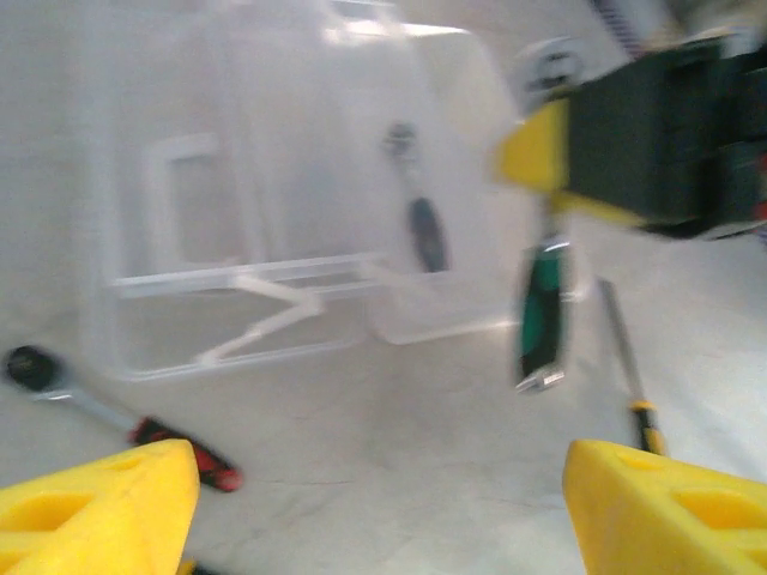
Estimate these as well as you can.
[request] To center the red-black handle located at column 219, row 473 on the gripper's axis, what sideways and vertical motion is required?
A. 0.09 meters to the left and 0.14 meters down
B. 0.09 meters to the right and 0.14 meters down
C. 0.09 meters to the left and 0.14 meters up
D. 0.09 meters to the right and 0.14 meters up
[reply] A.
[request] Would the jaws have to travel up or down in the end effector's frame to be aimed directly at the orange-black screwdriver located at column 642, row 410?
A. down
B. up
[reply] A.
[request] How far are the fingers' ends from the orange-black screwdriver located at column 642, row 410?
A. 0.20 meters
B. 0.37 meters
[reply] B.
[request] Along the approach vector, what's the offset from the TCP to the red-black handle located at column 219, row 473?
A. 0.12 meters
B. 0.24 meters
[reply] A.
